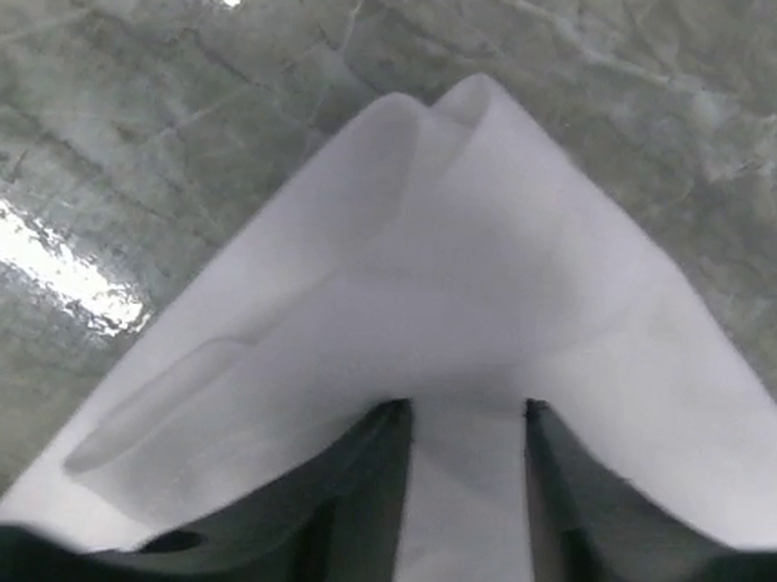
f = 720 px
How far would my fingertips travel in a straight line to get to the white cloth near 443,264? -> 1.2 inches
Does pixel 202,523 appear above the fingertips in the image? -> no
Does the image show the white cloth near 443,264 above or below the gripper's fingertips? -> above
